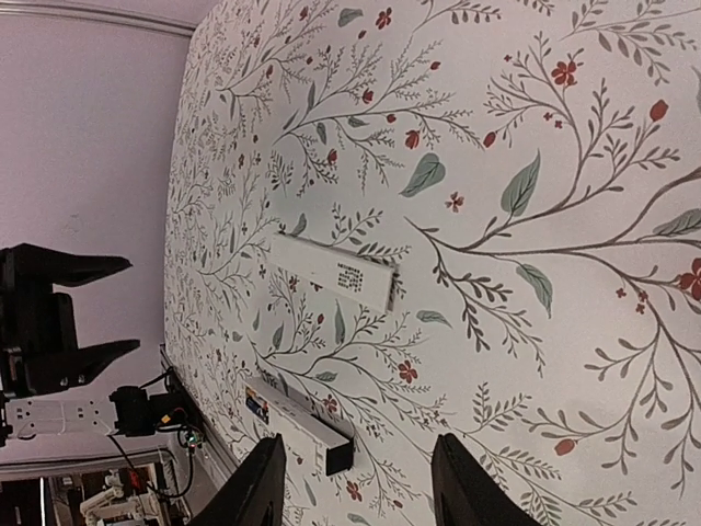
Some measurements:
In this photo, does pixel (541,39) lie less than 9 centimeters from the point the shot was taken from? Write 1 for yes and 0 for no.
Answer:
0
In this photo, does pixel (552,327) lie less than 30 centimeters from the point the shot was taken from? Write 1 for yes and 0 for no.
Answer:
1
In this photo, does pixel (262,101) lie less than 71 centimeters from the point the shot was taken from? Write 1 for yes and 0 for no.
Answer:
1
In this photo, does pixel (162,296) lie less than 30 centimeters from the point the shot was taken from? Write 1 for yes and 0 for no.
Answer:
0
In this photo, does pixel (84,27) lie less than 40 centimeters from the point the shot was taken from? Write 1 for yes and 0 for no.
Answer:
0
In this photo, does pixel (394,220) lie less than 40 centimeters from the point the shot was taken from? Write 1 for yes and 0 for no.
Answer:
1
